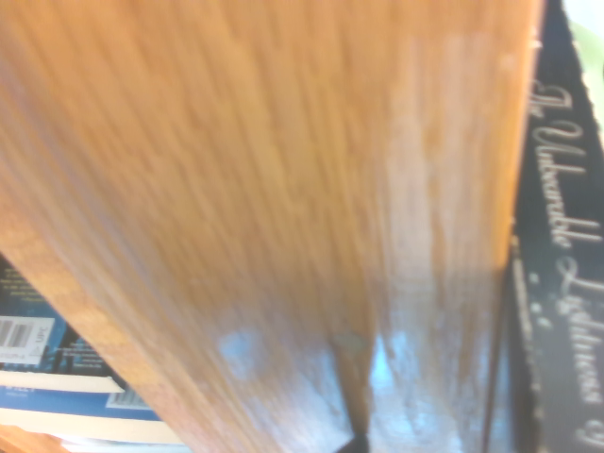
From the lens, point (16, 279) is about 401 millimeters away.
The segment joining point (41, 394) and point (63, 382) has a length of 29 millimeters.
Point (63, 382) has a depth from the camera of 370 millimeters.
